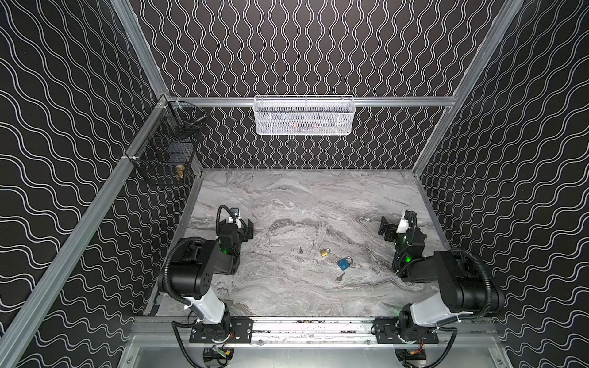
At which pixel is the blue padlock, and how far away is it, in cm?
(345, 263), 89.9 cm
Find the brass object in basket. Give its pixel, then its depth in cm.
(179, 167), 82.6 cm
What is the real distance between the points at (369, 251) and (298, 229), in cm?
31.1
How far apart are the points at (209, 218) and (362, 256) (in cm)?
68.6
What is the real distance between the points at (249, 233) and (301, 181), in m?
0.411
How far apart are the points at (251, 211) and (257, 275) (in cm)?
30.2
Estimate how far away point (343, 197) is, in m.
1.114
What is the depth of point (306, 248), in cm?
94.5
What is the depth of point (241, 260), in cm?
91.6
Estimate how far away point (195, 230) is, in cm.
100.1
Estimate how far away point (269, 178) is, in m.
1.196
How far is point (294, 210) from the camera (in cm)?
106.8
